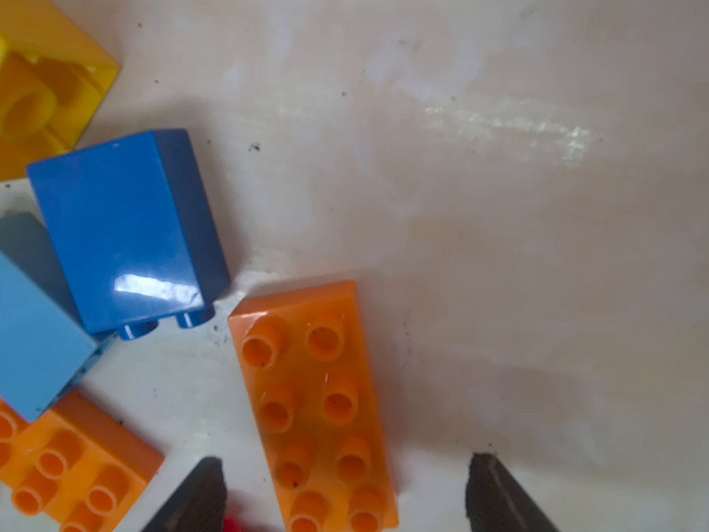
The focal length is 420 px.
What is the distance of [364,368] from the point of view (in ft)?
0.336

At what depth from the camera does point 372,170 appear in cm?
10.0

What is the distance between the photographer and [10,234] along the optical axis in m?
0.099

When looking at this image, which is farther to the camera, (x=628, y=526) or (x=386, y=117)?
(x=628, y=526)

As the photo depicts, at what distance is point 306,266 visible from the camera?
0.108 meters

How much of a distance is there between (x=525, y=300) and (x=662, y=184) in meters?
0.039

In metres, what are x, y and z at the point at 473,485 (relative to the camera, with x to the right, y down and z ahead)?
(0.028, 0.048, 0.101)

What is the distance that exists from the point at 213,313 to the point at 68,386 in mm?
47

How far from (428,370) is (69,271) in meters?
0.091

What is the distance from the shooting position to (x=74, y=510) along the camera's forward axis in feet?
0.398

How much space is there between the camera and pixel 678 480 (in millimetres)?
119

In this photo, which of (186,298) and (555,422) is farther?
(555,422)

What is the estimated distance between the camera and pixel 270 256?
10.8cm

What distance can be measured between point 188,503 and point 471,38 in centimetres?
10.7

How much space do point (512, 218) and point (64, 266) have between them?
0.106 metres

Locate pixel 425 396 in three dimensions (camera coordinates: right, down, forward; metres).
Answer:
(0.019, 0.033, 0.117)

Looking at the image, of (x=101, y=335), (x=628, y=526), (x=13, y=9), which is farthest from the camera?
(x=628, y=526)

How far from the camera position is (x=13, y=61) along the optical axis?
6.9 centimetres

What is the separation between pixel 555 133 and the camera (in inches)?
3.74

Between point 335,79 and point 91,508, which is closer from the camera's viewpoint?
point 335,79

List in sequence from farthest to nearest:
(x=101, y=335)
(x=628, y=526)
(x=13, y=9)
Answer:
(x=628, y=526) > (x=101, y=335) > (x=13, y=9)

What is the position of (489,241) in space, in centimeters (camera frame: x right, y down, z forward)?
(3.3, -0.6, 10.3)
